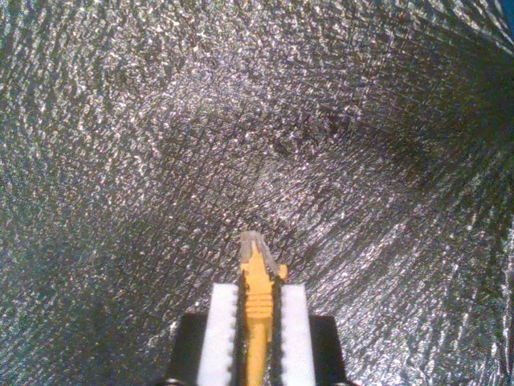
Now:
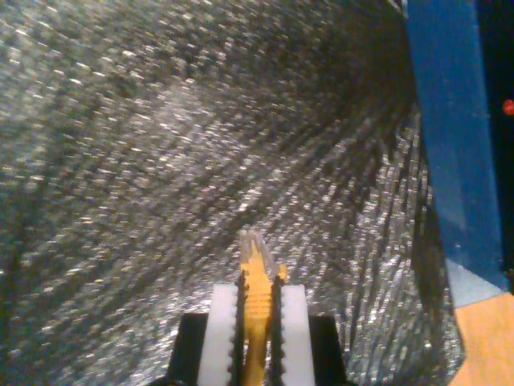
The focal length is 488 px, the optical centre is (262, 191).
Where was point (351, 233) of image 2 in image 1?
[498, 259]
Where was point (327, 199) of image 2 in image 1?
[470, 228]
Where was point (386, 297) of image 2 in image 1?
out of view
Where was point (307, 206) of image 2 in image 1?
[452, 236]
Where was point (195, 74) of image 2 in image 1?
[341, 129]
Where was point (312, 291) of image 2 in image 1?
[466, 317]
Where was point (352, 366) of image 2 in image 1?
out of view
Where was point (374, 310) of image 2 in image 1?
out of view
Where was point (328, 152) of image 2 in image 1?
[466, 185]
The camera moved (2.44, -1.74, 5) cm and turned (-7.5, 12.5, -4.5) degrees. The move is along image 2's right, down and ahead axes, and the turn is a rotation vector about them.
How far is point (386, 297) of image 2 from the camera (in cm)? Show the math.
Match in image 1: out of view, so can't triangulate
Depth by eye ≈ 33.0 cm
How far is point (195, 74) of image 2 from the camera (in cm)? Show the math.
Match in image 1: (341, 129)
Lens distortion: small
Corrected for the turn = (341, 129) rotated by (7.5, -12.5, 4.5) degrees = (242, 66)
Disparity in x = 242 − 195 = 47 px
Pixels from centre = 242 − 262 = -20 px
Depth = (focal length × move right − pixels from centre × move ahead) ÷ disparity = (488 × 2.44 − (-20) × 5) ÷ 47 = (1190.72 − (-100)) ÷ 47 = 1290.72 ÷ 47 = 27.5 cm
